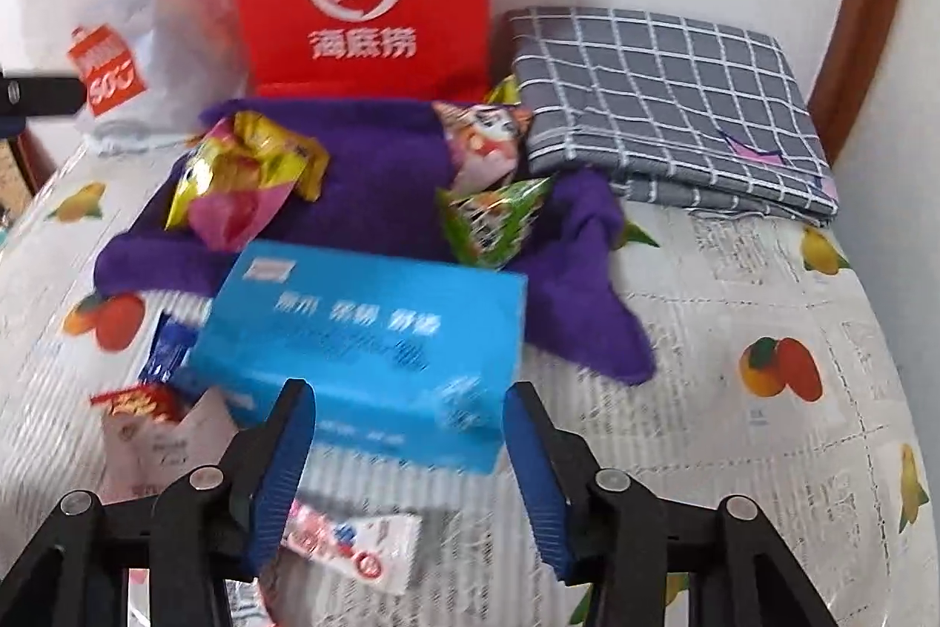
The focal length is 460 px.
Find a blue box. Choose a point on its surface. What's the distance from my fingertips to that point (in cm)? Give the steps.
Where the fingertips would meet: pixel (412, 401), depth ≈ 12.9 cm
Blue box: pixel (362, 355), depth ≈ 19.5 cm
Ahead = object depth − fingertip depth = 19.5 − 12.9 = 6.6 cm
Right of the fingertips ≈ -2.1 cm
Down from the fingertips ≈ -0.2 cm
Total distance = √(ahead² + right² + down²) = √(6.6² + (-2.1)² + (-0.2)²) = 6.9 cm
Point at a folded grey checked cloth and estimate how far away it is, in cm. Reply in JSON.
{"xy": [673, 111], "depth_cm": 34.5}
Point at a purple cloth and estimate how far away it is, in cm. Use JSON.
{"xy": [368, 184], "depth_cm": 36.1}
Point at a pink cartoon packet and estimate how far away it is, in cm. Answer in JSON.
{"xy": [485, 139], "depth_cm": 30.7}
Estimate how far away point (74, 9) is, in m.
0.291
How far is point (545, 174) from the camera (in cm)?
32.9
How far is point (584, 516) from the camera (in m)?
0.066
